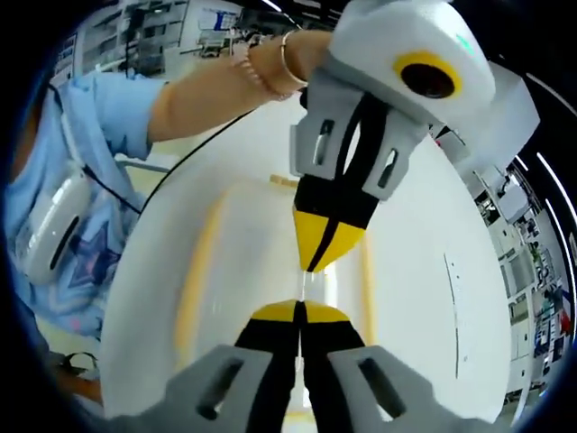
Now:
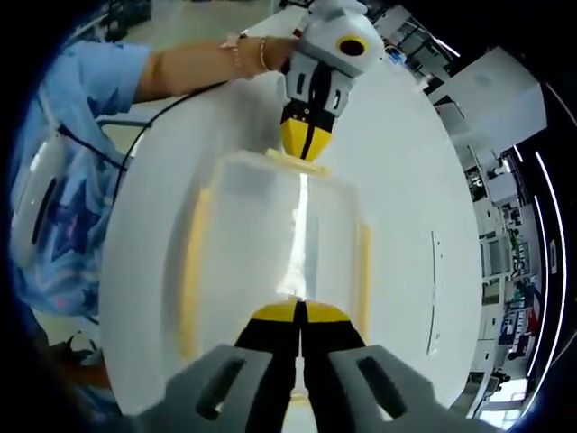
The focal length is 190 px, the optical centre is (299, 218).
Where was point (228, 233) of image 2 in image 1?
[238, 255]
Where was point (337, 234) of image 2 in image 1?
[343, 259]
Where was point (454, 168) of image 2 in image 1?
[463, 194]
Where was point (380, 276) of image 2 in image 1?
[393, 299]
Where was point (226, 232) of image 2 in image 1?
[236, 254]
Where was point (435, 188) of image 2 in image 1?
[442, 213]
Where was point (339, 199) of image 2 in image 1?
hidden
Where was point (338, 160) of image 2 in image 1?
hidden
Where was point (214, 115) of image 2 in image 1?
[227, 158]
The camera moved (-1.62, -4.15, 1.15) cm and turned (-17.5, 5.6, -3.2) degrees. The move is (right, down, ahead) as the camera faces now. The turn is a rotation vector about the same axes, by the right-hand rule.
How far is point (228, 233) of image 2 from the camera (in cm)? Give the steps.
In image 1: (238, 255)
Lens distortion: small
With the camera's turn undone = (238, 255) rotated by (17.5, -5.6, 3.2) degrees = (217, 193)
Parallax in y = 193 − 233 = -40 px
Pixels from centre = 193 − 218 = -25 px
Depth = (focal length × move down − pixels from centre × move ahead) / parallax = (190 × (-4.15) − (-25) × 1.15) / (-40) = (-788.5 − (-28.75)) / (-40) = -759.75 / (-40) = 19.0 cm
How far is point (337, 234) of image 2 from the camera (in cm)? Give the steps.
In image 1: (343, 259)
Lens distortion: small
With the camera's turn undone = (343, 259) rotated by (17.5, -5.6, 3.2) degrees = (322, 202)
Parallax in y = 202 − 234 = -32 px
Pixels from centre = 202 − 218 = -16 px
Depth = (focal length × move down − pixels from centre × move ahead) / parallax = (190 × (-4.15) − (-16) × 1.15) / (-32) = (-788.5 − (-18.4)) / (-32) = -770.1 / (-32) = 24.1 cm
